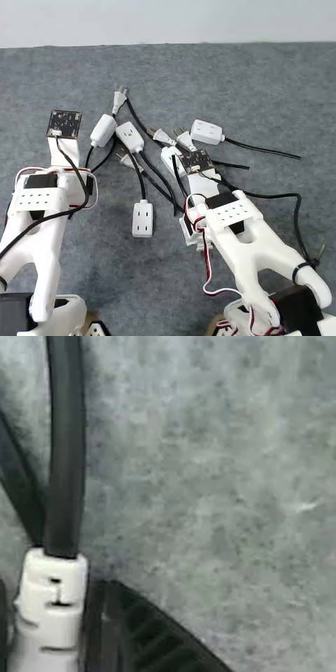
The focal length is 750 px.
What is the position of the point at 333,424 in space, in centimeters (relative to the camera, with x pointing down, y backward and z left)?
(-1.2, -12.0, -2.5)

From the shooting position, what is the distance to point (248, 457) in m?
0.122

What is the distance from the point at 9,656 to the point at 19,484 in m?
0.028

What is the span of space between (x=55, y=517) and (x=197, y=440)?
26 mm

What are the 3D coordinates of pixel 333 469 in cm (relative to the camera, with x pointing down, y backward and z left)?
(-0.5, -12.2, -2.5)

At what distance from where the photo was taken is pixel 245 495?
12.4 cm

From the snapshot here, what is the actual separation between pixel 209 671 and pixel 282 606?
26 mm

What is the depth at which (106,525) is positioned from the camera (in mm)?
126

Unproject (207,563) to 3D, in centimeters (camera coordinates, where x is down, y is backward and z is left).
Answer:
(1.0, -12.7, -0.6)

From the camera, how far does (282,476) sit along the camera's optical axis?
12.2 cm

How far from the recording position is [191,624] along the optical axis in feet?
0.429

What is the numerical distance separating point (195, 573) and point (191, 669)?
2.3 cm

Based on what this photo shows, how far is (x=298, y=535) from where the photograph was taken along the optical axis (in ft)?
0.412

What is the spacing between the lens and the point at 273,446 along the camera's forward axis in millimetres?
121

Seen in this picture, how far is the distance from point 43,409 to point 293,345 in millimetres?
39

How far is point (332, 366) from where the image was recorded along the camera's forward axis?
11.7cm

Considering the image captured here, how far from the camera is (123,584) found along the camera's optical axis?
0.415 feet
